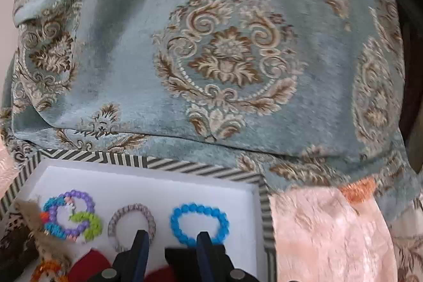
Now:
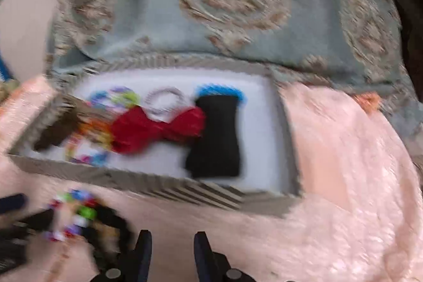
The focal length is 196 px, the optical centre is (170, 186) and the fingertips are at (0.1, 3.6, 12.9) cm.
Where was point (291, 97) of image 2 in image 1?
[281, 210]
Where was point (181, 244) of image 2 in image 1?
out of view
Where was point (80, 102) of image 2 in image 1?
[34, 214]
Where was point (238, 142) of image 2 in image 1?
out of view
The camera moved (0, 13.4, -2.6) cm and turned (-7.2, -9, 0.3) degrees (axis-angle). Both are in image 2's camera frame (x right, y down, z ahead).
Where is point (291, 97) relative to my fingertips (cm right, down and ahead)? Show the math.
Same point in image 1: (281, 210)
Lens distortion: too large to triangulate
Depth by eye ≈ 22.6 cm
Right of the camera ≈ 17.7 cm
Down from the camera ≈ -13.1 cm
From the fingertips = (right, down, depth) - fingertips = (17.7, -13.1, 22.6) - (0.1, 3.6, 12.9) = (17.6, -16.7, 9.7) cm
Between the fingers? no
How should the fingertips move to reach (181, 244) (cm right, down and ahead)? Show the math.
Same point in image 1: out of view, so can't triangulate
Depth by eye ≈ 13.5 cm
Right of the camera ≈ 0.8 cm
Down from the camera ≈ 4.2 cm
From the fingertips = (right, down, depth) - fingertips = (0.8, 4.2, 13.5) - (0.1, 3.6, 12.9) = (0.7, 0.6, 0.6) cm
Between the fingers? yes
